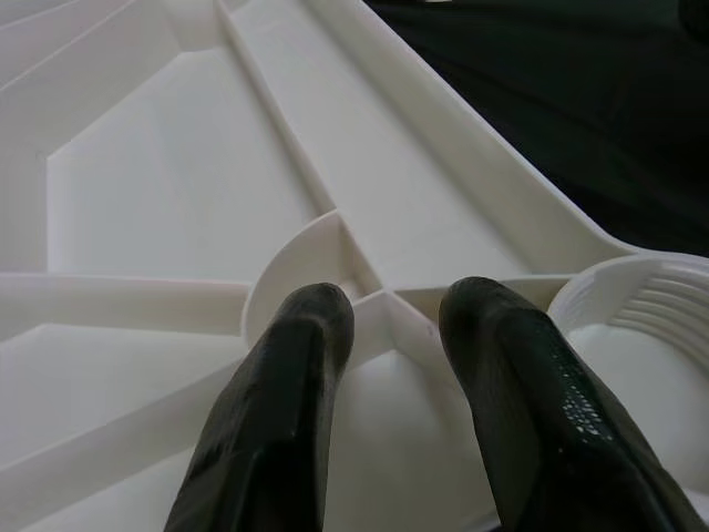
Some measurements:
Between the spot at pixel x=628, y=316 and the spot at pixel x=409, y=141, the lens is nearest to the spot at pixel x=628, y=316.
From the lens, the spot at pixel x=398, y=427 is about 11.0cm away.
Of the spot at pixel x=163, y=479 and the spot at pixel x=423, y=96, the shallower in depth is the spot at pixel x=163, y=479.
The spot at pixel x=425, y=159 sits 16.9cm from the camera.
Straight-line distance, the spot at pixel x=207, y=426 to the spot at pixel x=163, y=479: 5.9cm.
The spot at pixel x=207, y=426 has a depth from the camera of 6.3cm.
Going straight from the spot at pixel x=409, y=141 to the spot at pixel x=398, y=427 covers 11.0cm.
The direct distance between the spot at pixel x=423, y=96 and the spot at pixel x=425, y=159 works out to 2.6cm.
